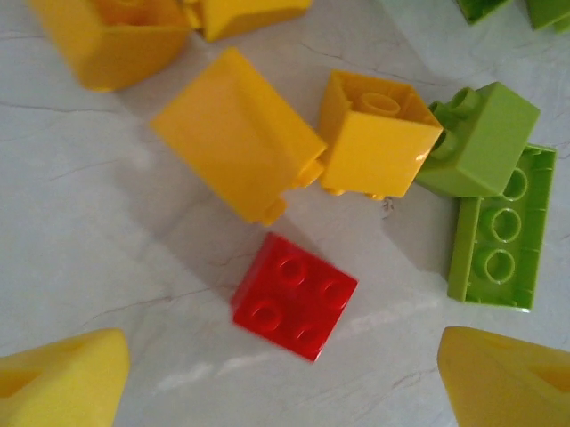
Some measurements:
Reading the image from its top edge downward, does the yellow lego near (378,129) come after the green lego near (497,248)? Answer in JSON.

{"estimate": "no"}

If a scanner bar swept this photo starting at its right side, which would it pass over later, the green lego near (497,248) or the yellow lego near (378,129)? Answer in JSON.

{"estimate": "the yellow lego"}

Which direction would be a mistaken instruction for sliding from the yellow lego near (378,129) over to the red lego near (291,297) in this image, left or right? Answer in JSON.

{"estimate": "right"}

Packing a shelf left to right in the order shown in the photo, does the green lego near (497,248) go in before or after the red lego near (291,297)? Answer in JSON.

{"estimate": "after"}

